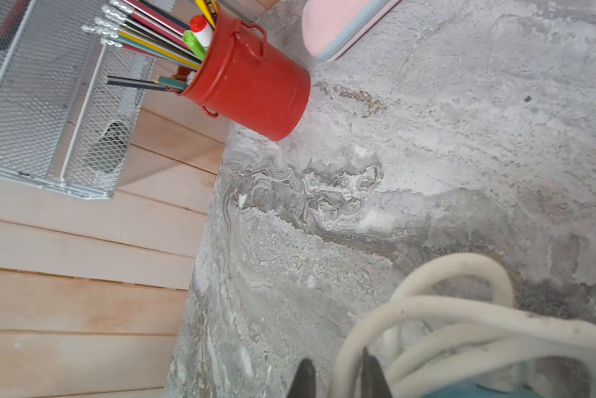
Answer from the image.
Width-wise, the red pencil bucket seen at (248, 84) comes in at 11.0 cm.
